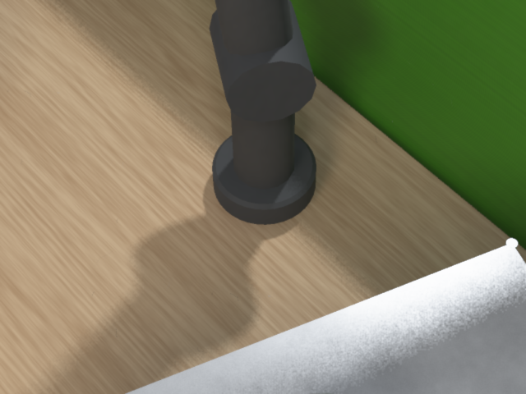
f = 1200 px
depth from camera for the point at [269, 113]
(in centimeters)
107.9 centimetres
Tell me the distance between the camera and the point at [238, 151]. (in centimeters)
116.5 centimetres
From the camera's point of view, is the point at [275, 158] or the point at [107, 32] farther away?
The point at [107, 32]
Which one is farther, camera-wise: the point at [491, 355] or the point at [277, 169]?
The point at [277, 169]
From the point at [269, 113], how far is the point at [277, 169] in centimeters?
10.7 centimetres
